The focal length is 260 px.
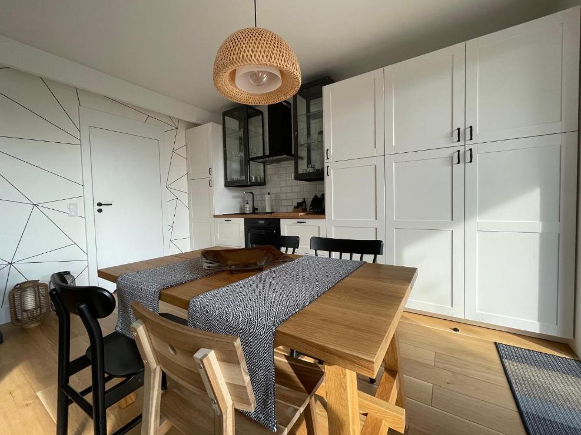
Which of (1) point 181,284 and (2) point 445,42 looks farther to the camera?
(2) point 445,42

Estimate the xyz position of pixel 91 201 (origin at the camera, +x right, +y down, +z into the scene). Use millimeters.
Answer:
(-2289, -182, 2914)

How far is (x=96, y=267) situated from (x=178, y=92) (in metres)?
2.39

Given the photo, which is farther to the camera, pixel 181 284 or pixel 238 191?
pixel 238 191

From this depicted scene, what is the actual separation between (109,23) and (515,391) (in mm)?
3712

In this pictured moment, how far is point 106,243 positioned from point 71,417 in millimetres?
2199

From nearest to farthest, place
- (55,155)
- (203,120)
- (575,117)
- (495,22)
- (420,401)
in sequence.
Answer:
(420,401) < (575,117) < (495,22) < (55,155) < (203,120)

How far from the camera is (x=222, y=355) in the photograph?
1.67ft

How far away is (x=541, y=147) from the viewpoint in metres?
1.77

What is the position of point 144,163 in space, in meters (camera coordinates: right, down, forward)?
(-1.97, -0.73, 3.41)

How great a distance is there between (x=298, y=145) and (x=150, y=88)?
6.65ft

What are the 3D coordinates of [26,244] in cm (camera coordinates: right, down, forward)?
(-262, 27, 251)

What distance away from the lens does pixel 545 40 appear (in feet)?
5.68

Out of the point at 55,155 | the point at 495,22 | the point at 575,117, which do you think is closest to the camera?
the point at 575,117

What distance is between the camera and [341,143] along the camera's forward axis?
8.38 feet

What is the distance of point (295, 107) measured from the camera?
9.56 feet

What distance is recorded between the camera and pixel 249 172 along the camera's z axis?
12.0ft

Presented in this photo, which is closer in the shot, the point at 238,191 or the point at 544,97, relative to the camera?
the point at 544,97

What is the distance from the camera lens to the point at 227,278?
1093 mm

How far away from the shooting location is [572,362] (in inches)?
64.3

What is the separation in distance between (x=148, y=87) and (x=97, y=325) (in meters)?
3.27

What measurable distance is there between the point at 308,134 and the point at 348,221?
3.72ft

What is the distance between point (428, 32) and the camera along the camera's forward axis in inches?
88.5
